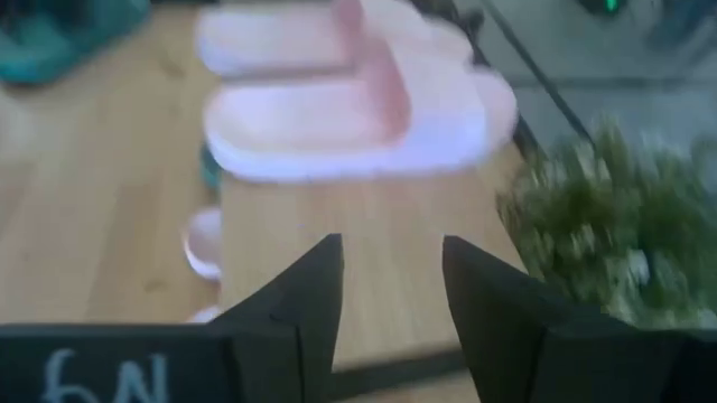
**Question:** How far in front of the tool tip does the light pink soft slide sandal located at x=389, y=121 sit along the gripper's axis, ignoring sideways offset, in millimetres?
**Answer:** About 176 mm

